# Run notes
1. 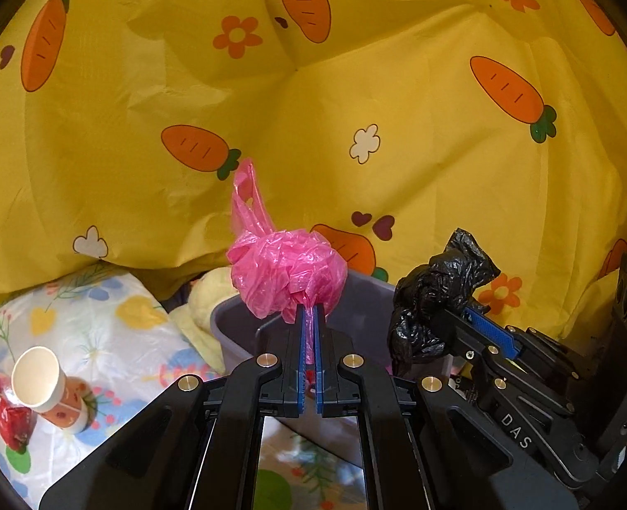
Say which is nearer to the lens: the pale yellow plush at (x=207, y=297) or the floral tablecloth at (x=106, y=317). The floral tablecloth
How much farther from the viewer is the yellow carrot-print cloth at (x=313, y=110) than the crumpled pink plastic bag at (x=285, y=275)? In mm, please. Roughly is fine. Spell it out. Three hundred millimetres
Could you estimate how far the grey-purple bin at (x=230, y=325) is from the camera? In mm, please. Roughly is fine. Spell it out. Two hundred fifty-seven millimetres
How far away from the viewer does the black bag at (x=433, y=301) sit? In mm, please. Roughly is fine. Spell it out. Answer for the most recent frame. One hundred thirty-seven millimetres
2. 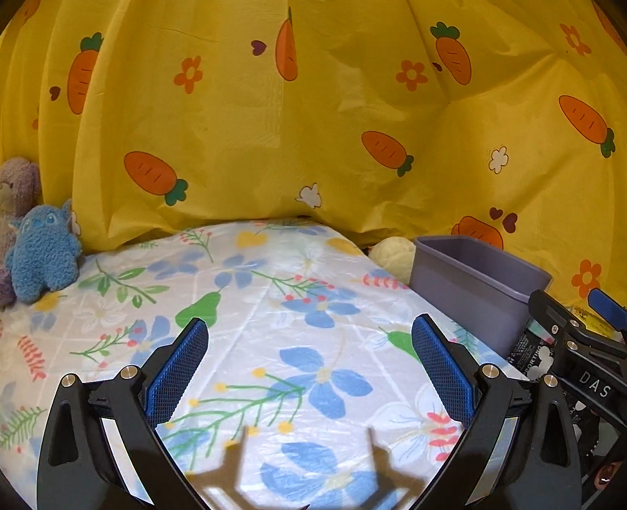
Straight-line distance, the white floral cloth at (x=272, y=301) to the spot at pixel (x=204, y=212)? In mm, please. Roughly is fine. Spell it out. Two hundred eighty-nine millimetres
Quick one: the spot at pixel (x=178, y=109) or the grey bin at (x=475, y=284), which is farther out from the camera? The spot at pixel (x=178, y=109)
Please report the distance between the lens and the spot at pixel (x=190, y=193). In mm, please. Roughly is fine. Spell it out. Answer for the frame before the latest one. Four hundred twenty-two millimetres
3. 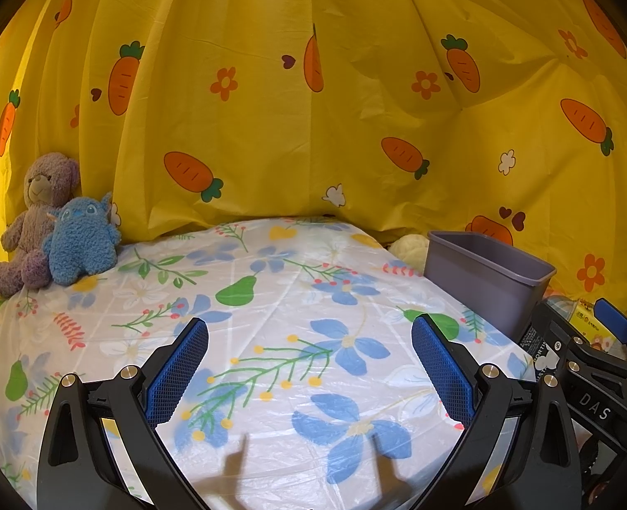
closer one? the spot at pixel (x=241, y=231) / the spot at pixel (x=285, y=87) The spot at pixel (x=285, y=87)
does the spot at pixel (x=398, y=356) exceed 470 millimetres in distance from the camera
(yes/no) No
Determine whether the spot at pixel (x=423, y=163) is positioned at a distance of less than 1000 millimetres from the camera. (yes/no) Yes
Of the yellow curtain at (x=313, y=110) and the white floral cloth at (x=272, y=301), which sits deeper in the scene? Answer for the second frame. The yellow curtain
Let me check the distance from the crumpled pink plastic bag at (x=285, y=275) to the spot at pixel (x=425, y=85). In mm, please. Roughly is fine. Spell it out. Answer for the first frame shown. Three hundred seventy-six millimetres
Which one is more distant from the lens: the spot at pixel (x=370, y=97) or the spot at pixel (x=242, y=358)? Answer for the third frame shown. The spot at pixel (x=370, y=97)
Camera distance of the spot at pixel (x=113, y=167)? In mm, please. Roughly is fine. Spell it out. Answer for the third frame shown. Four hundred eighteen millimetres
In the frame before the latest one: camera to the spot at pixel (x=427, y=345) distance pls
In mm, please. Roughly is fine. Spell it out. Ninety-three millimetres
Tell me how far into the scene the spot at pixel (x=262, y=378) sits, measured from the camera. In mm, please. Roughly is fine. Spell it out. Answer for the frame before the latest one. Two hundred twenty-eight millimetres
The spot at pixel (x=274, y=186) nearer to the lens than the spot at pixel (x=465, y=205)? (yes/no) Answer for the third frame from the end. No
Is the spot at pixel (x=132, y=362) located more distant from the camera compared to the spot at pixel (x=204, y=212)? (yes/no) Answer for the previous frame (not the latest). No
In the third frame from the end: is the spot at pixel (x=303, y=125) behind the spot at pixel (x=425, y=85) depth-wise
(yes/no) Yes
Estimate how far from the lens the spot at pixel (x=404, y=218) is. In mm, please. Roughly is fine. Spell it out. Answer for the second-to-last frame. Six hundred eighty-four millimetres
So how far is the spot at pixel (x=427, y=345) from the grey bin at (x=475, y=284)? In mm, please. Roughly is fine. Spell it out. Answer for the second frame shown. Two hundred fifty millimetres
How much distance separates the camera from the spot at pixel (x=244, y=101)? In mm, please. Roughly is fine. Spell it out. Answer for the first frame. Three hundred eighty-nine millimetres
